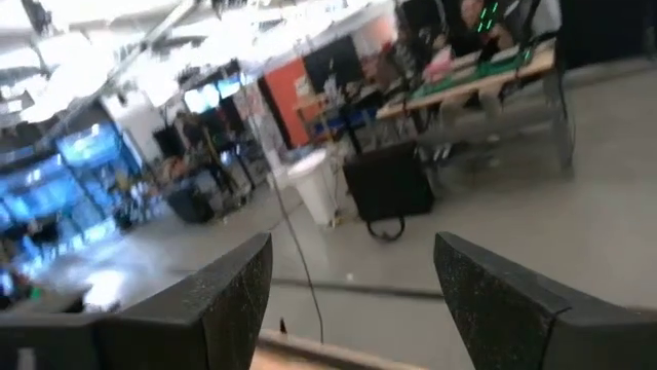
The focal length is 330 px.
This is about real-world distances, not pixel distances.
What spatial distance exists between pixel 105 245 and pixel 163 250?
1683 millimetres

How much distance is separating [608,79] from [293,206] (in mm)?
3804

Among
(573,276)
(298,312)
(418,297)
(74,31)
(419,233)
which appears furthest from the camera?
(74,31)

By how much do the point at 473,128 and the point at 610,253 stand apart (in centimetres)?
123.3

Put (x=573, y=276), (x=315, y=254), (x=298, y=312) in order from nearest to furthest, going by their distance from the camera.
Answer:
(x=573, y=276), (x=298, y=312), (x=315, y=254)

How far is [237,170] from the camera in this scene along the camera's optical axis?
17.048 feet

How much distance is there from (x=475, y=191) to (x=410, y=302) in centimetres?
121.8

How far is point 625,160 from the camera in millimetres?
2193

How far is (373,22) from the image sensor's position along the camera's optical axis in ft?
13.157

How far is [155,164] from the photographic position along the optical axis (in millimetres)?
5135

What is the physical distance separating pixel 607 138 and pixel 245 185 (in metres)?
4.360

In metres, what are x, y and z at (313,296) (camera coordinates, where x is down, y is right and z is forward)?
(0.728, -0.081, 2.232)

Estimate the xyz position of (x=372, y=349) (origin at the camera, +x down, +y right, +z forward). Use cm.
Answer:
(79.4, 22.7, 162.7)

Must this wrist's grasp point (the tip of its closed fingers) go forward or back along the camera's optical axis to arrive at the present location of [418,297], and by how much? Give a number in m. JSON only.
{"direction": "forward", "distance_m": 1.729}

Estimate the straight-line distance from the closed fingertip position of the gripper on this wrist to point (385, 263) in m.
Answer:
2.228

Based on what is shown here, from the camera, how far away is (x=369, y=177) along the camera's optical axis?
8.641 feet

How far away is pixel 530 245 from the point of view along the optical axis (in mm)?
1832

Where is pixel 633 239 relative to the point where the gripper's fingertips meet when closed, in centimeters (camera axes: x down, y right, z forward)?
(23.3, 146.9, 147.7)

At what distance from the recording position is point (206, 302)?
62mm

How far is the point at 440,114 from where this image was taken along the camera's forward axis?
8.478 ft

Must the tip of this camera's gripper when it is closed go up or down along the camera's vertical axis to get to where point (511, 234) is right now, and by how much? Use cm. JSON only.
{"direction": "down", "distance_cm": 26.2}

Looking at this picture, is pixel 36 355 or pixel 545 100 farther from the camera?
pixel 545 100

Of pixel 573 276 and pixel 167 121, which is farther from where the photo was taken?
pixel 167 121

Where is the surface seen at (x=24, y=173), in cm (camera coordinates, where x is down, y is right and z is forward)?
(-20.4, -430.5, 472.2)

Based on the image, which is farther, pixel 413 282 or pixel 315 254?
pixel 315 254

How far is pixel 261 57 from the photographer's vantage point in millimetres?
4950

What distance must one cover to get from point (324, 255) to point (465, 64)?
6.085 feet
